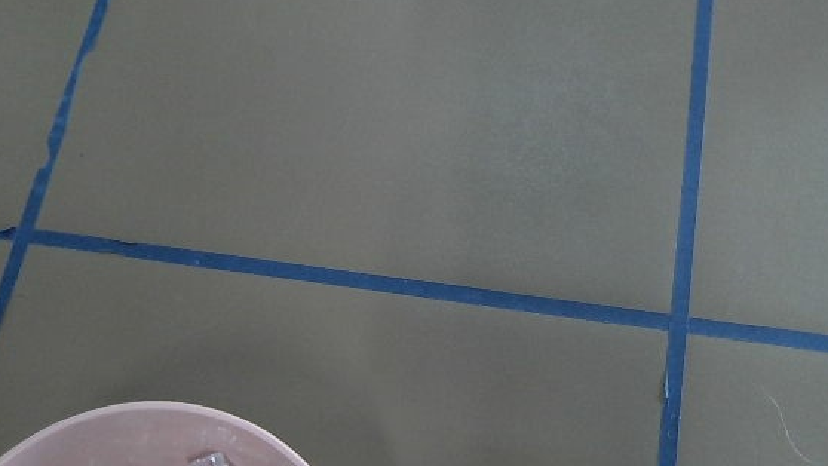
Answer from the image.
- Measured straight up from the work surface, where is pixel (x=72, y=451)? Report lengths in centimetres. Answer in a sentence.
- It's 7.4 centimeters up.
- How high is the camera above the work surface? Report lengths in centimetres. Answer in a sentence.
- The camera is at 39.1 centimeters.
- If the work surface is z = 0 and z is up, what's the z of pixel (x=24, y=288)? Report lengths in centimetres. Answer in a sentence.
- It's 0.0 centimeters up.
